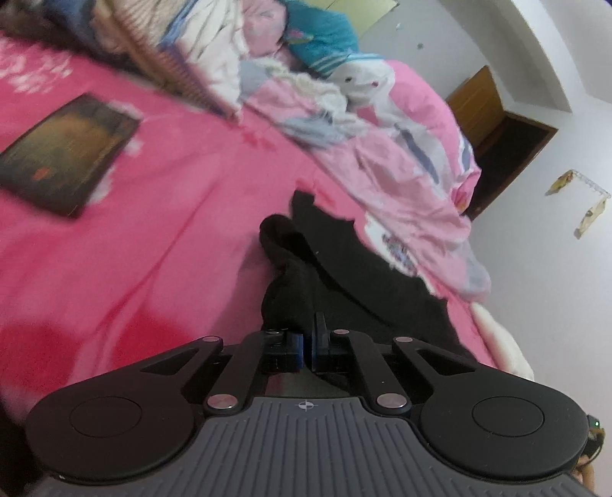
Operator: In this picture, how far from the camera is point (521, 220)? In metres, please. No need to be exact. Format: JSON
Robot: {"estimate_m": 1.69}
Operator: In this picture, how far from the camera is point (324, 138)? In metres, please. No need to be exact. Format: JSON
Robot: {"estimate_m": 0.67}
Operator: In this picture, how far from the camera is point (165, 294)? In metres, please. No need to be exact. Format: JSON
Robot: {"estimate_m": 0.15}
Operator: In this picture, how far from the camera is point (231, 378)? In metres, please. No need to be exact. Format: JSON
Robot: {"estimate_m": 0.07}
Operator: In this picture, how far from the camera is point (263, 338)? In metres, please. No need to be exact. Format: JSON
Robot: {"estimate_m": 0.10}
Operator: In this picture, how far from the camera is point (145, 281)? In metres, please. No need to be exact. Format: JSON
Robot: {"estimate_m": 0.14}
